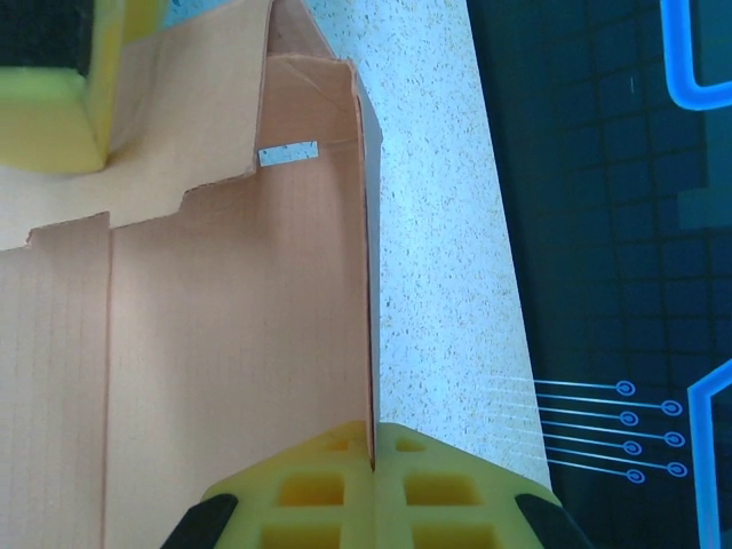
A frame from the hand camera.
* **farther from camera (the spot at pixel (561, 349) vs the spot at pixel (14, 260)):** the spot at pixel (561, 349)
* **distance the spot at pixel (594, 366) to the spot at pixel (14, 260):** 49.6 cm
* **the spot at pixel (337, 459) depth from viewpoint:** 7.4 cm
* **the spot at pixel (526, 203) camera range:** 45.4 cm
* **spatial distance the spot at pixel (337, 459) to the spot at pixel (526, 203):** 42.8 cm
